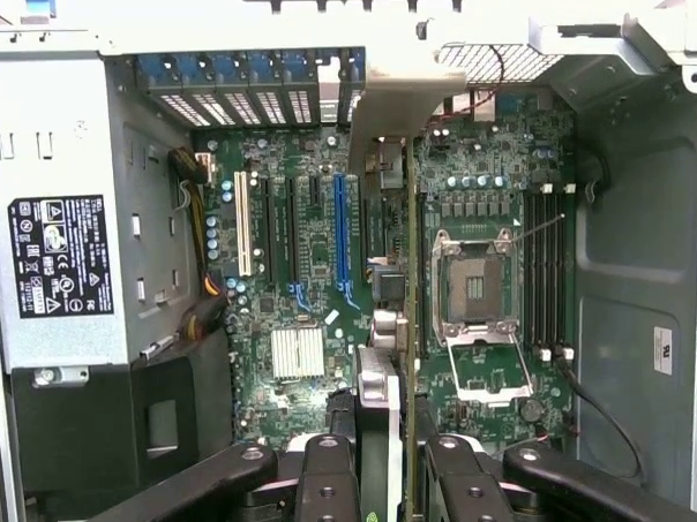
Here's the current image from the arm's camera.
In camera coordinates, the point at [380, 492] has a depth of 0.121 m.
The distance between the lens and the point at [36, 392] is 0.245 m.
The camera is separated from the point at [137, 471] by 0.251 m.
